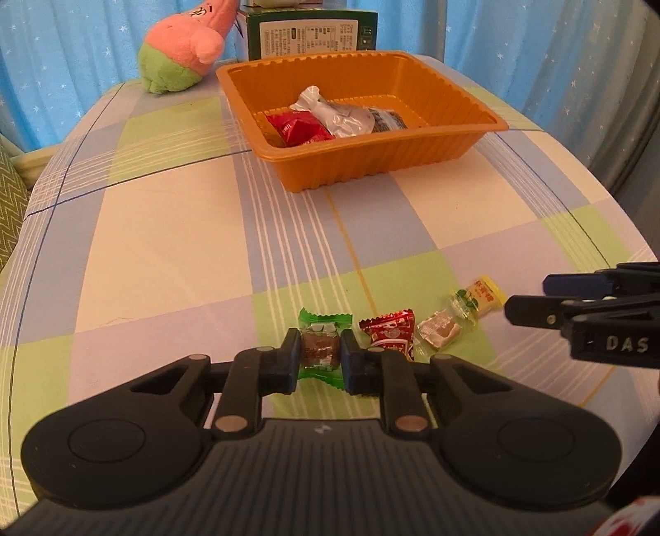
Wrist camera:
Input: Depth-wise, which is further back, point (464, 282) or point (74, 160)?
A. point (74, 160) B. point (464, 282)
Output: A.
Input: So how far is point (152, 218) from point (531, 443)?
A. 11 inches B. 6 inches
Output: A.
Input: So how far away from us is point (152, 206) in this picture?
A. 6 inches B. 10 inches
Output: B.
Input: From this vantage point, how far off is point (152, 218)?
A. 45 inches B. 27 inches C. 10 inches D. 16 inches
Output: C.
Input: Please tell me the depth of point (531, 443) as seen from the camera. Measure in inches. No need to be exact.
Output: 2 inches.
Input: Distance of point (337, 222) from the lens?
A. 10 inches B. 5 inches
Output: A.
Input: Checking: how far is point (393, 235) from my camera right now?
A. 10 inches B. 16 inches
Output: A.
